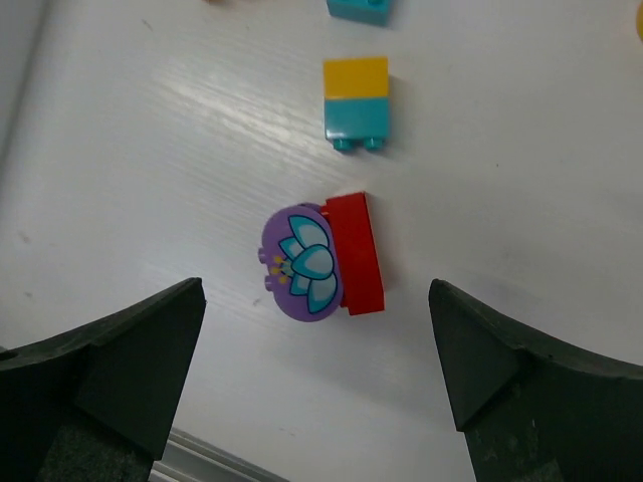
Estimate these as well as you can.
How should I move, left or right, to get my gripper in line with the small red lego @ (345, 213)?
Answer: Right, I think.
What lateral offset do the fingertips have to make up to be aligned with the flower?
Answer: Around 0.6 centimeters to the left.
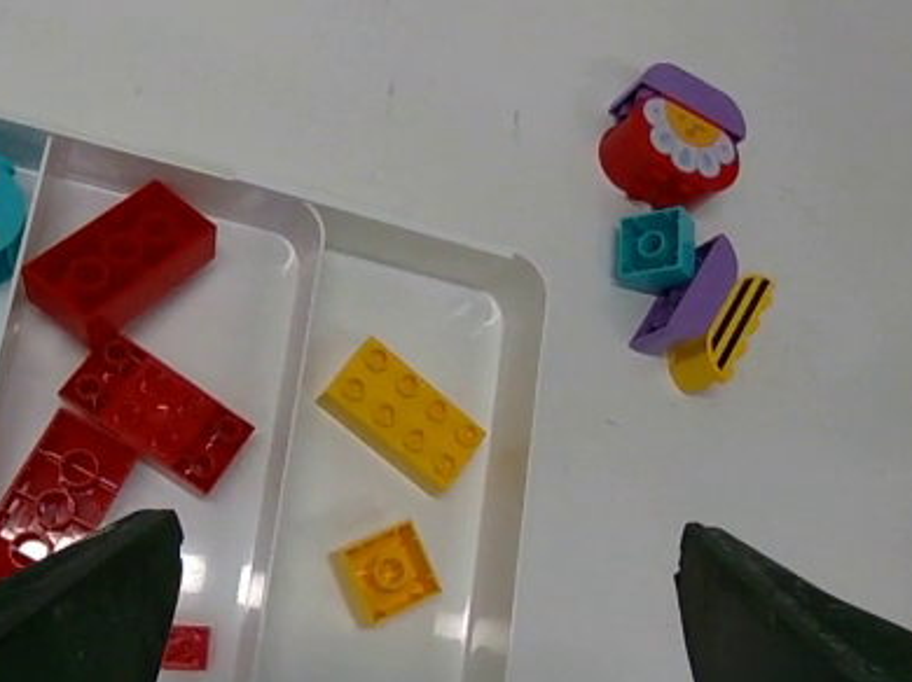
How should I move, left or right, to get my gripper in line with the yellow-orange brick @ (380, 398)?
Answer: Left, I think.
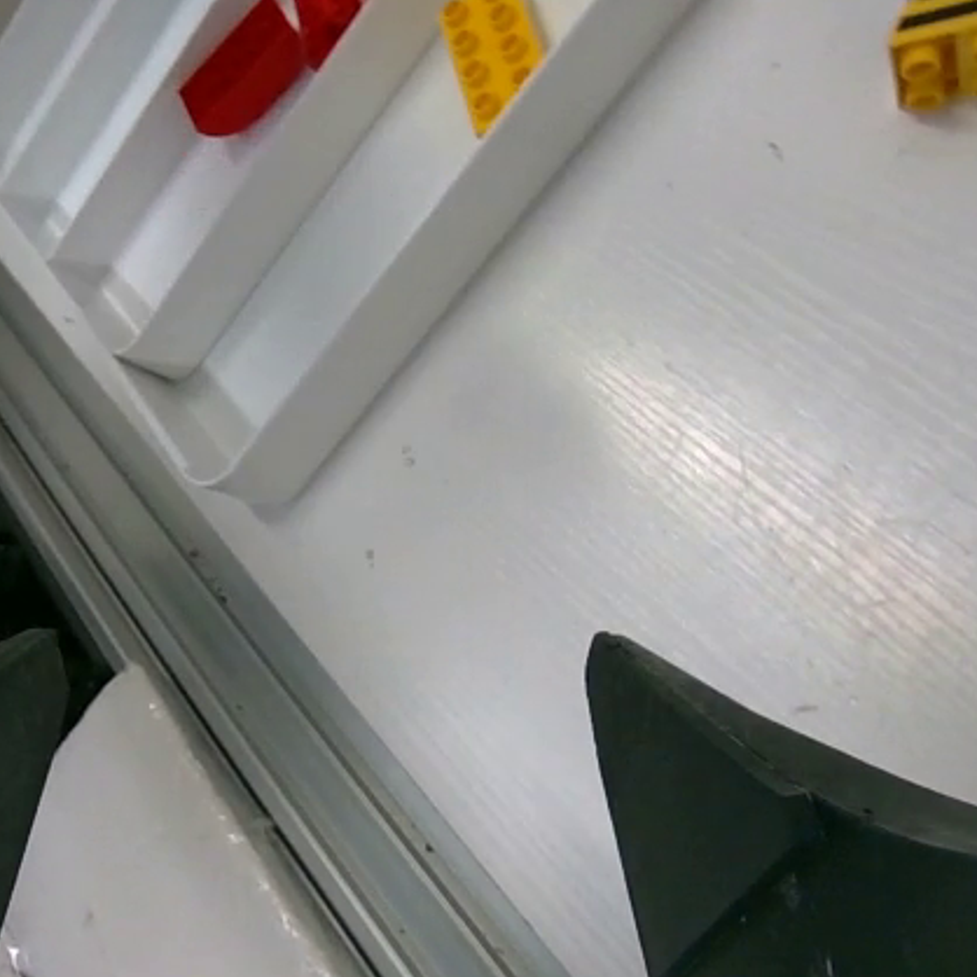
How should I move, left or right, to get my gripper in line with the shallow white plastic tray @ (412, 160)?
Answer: Right, I think.
